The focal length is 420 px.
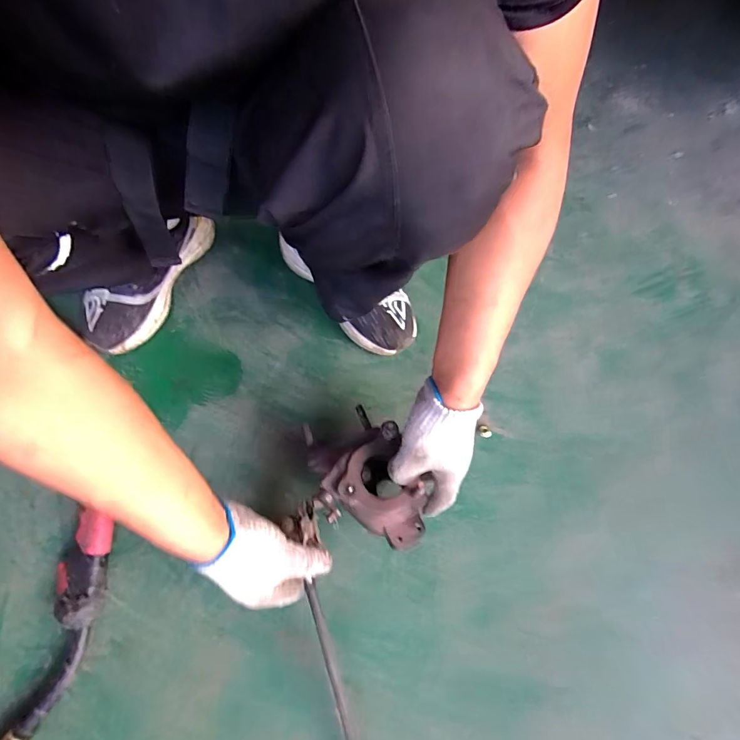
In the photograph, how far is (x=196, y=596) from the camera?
0.514m

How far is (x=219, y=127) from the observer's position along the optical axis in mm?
318

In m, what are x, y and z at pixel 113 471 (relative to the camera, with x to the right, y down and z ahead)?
(-0.195, 0.077, 0.316)

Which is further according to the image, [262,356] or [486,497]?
[262,356]

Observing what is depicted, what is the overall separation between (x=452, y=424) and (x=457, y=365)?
0.208 feet

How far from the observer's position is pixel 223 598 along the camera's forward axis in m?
0.516

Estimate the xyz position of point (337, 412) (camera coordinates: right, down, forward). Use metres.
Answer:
(-0.046, 0.061, 0.598)

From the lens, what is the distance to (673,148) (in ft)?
2.690

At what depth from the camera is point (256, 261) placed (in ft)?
2.239

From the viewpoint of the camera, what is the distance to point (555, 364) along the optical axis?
25.97 inches

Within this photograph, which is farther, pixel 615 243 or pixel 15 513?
pixel 615 243

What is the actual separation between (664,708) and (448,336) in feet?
1.654

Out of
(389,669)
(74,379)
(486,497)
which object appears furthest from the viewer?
(486,497)

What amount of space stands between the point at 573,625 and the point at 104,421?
21.91 inches

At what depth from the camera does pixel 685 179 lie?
78.5 centimetres

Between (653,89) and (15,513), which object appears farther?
(653,89)

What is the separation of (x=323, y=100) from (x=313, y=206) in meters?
0.053

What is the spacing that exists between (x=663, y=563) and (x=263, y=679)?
509 millimetres

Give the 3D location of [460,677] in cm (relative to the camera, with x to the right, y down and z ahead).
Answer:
(10.7, 36.4, 49.3)

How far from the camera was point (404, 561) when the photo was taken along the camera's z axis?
1.777 ft

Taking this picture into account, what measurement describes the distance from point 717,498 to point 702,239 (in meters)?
0.458

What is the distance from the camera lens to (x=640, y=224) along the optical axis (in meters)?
0.759

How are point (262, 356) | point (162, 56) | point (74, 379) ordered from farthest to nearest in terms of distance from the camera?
point (262, 356) > point (74, 379) > point (162, 56)
